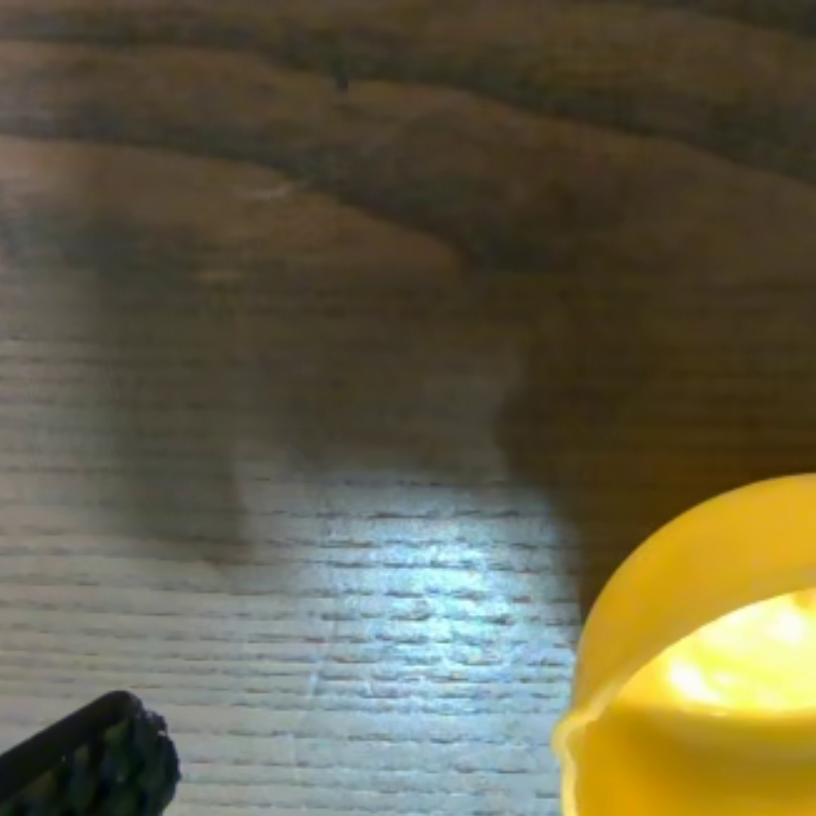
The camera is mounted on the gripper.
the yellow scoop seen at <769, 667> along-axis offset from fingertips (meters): 0.022
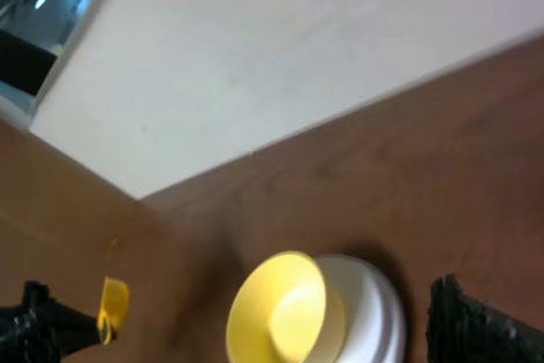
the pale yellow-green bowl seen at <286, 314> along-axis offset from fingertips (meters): 0.226
